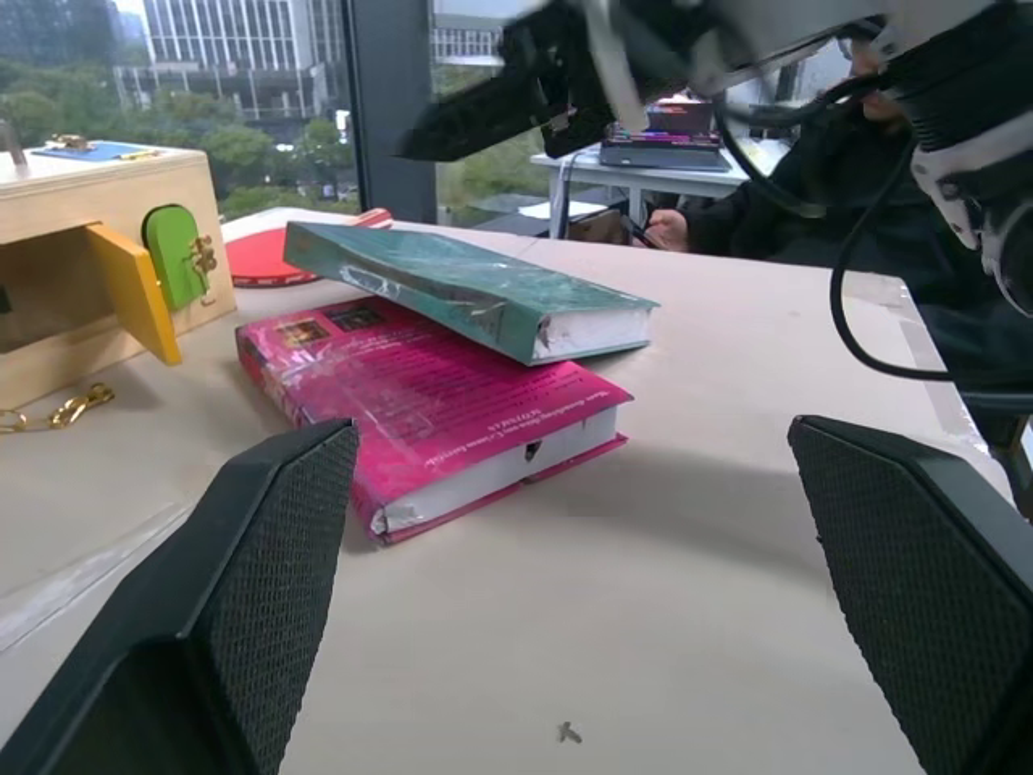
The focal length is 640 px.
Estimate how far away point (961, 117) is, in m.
0.257
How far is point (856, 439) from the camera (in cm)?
8.6
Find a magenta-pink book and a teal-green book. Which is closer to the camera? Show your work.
Magenta-pink book: pixel (438, 402), depth ≈ 34.5 cm
Teal-green book: pixel (468, 293), depth ≈ 38.6 cm
Comparison: 34.5 < 38.6
Closer: magenta-pink book
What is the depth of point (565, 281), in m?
0.456
